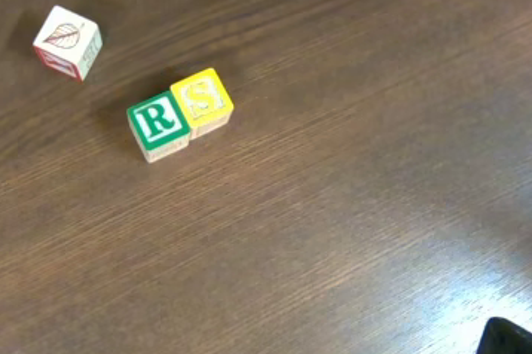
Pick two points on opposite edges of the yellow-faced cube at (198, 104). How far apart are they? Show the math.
Actual span ≈ 3.0 cm
Edges: (183, 111), (227, 92)
Apparent span = sqrt((227 - 183)^2 + (111 - 92)^2) = 48 px
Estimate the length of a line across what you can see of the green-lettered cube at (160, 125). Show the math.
Actual span ≈ 3.3 cm
Edges: (135, 138), (183, 114)
Apparent span = sqrt((183 - 135)^2 + (138 - 114)^2) = 54 px
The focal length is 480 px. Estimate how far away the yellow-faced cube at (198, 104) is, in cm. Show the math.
Distance = focal length * actual span / apparent span = 480 * 3.0 / 48 = 30.0 cm
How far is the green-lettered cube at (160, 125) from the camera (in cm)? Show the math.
Distance = focal length * actual span / apparent span = 480 * 3.3 / 54 = 29.3 cm
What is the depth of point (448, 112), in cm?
34.4
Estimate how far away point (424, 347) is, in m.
0.314
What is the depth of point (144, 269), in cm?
30.8
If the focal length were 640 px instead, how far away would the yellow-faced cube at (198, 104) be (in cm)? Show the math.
Distance = focal length * actual span / apparent span = 640 * 3.0 / 48 = 40.0 cm
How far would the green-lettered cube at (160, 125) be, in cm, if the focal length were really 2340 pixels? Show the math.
Distance = focal length * actual span / apparent span = 2340 * 3.3 / 54 = 143.0 cm
